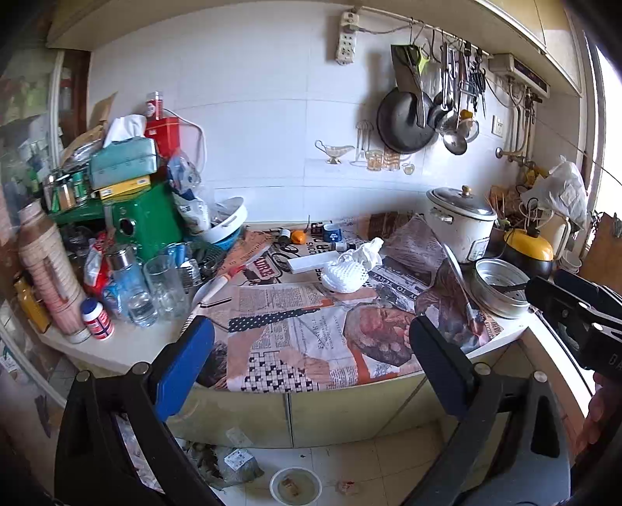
Taking 50 centimetres as the threshold, is point (376, 109) beyond it from the camera? Write 1 for yes and 0 for no.
Answer:
1
Does point (207, 220) fall at a range of less than 30 centimetres from the camera? Write 1 for yes and 0 for no.
Answer:
0
Does the photo show a crumpled white tissue? Write 1 for yes and 0 for no.
Answer:
1
What is the depth value of the green box at (148, 222)? (in cm)
Answer:
About 47.4 centimetres from the camera.
Find out if the newspaper-covered counter at (311, 343) is farther than 22 centimetres from the camera
Write 1 for yes and 0 for no.
Answer:
1
Point to a rice cooker, then give the depth in cm.
Answer:
(461, 222), 57.0 centimetres
